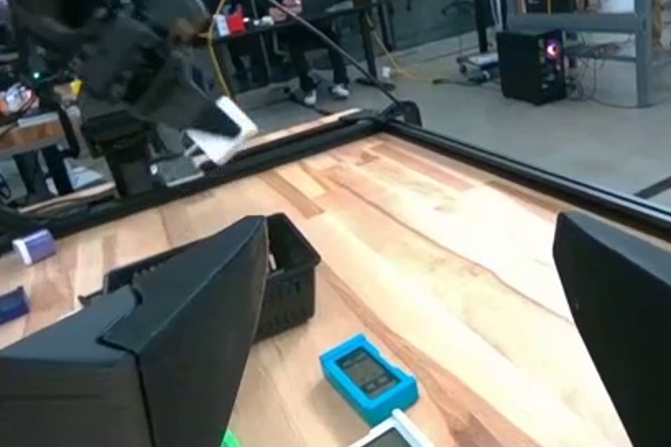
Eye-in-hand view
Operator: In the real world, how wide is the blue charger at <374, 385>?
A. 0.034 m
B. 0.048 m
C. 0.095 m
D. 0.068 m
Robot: A
